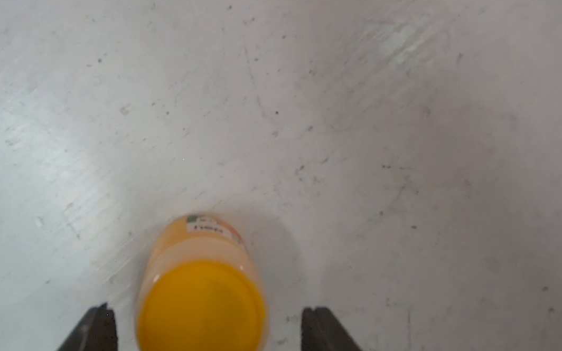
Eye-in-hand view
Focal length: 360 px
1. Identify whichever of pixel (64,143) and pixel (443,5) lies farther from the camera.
pixel (443,5)
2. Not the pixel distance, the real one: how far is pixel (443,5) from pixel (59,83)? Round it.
They're about 0.13 m apart.
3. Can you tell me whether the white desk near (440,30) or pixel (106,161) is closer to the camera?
Pixel (106,161) is closest.
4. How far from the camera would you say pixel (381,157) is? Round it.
Its depth is about 0.13 m.
